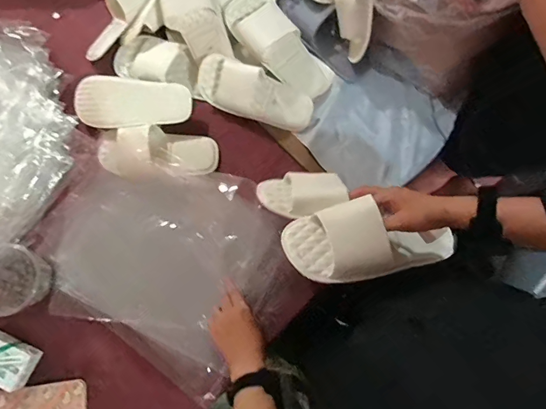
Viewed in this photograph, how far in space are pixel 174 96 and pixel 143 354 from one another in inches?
18.45

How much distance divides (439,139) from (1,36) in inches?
34.65

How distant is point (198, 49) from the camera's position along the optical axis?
772mm

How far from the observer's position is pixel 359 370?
666 mm

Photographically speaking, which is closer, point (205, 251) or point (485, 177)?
point (205, 251)

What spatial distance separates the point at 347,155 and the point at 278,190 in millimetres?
211

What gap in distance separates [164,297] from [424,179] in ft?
2.121

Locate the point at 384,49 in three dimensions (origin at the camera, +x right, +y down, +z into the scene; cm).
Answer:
(20.7, -28.9, 73.2)

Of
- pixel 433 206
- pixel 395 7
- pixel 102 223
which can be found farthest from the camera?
pixel 102 223

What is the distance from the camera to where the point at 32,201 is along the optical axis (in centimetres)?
69.9

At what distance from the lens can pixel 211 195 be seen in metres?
0.699

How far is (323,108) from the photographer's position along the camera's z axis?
772mm

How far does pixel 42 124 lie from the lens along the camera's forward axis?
0.744 metres

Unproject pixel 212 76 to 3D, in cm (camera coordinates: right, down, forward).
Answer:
(-11.5, -24.4, 75.1)

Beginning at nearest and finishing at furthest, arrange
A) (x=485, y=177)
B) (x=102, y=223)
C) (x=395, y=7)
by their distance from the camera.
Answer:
(x=395, y=7), (x=102, y=223), (x=485, y=177)

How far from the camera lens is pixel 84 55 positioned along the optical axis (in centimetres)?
79.2

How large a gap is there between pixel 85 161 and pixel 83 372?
0.380m

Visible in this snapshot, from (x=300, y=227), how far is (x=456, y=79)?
43.4 centimetres

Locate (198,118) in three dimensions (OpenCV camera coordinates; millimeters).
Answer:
(-145, -167, 766)

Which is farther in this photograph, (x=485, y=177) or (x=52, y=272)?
(x=485, y=177)

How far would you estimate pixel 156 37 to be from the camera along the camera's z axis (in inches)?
31.25

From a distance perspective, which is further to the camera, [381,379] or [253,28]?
[253,28]

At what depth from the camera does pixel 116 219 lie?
0.742m
